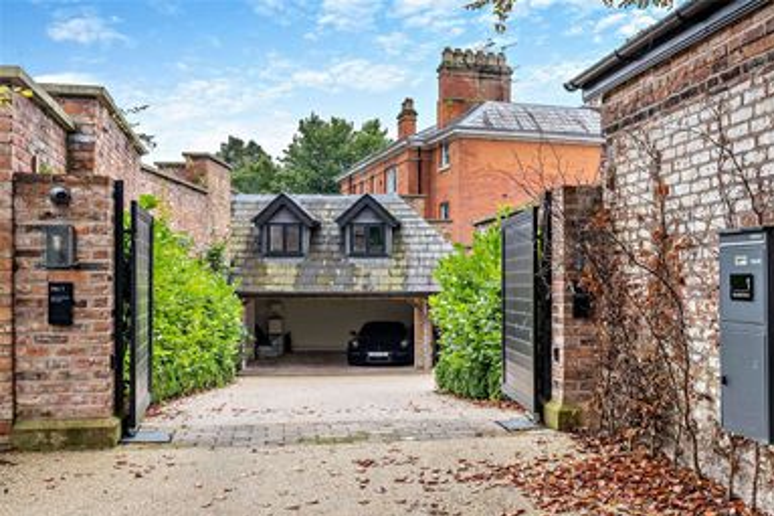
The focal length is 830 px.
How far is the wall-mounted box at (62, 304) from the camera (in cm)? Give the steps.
Edge pixels: (61, 282), (61, 326)
Real size ≈ 36.0 cm
Apparent size = 326 - 282 = 44 px
Depth = focal length × real size / apparent size = 830 × 36.0 / 44 = 679.1 cm
